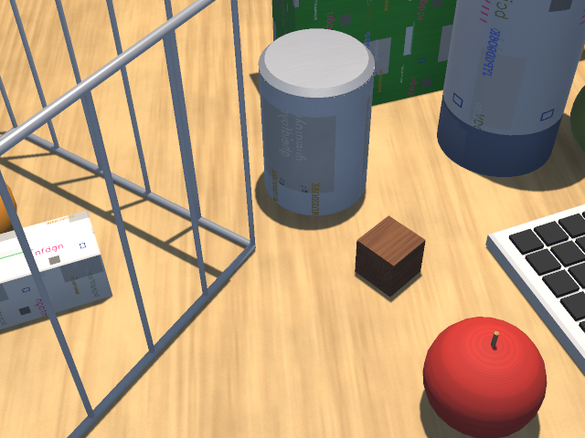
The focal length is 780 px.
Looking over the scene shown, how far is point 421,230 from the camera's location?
0.536m

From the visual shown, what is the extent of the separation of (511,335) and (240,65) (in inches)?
7.95

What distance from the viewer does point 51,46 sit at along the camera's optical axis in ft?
2.299

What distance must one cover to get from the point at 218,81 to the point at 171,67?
0.973ft

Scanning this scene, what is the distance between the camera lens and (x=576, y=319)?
1.515 ft

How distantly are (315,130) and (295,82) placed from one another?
3.4 centimetres

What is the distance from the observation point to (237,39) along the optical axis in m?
0.406

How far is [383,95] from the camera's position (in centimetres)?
62.8

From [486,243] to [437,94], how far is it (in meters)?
0.171

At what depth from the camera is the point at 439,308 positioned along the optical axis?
48.8 centimetres

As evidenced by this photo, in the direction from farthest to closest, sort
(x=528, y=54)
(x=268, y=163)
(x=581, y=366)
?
(x=268, y=163)
(x=528, y=54)
(x=581, y=366)

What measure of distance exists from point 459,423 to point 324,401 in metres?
0.080

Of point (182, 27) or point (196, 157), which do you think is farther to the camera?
point (182, 27)

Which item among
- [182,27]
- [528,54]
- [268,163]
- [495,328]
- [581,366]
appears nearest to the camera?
[495,328]

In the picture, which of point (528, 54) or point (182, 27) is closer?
point (528, 54)

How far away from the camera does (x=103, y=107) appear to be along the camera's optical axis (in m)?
0.638

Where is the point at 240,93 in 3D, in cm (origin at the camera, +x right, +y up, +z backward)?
(-2.9, 7.0, -43.1)

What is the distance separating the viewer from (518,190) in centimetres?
56.2

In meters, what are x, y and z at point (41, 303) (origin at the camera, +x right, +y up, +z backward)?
(-0.155, -0.052, -0.479)

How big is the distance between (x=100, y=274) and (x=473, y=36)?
284 mm

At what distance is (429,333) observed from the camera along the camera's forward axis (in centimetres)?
47.5

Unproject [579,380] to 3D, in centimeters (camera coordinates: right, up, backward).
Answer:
(16.6, -9.4, -45.1)
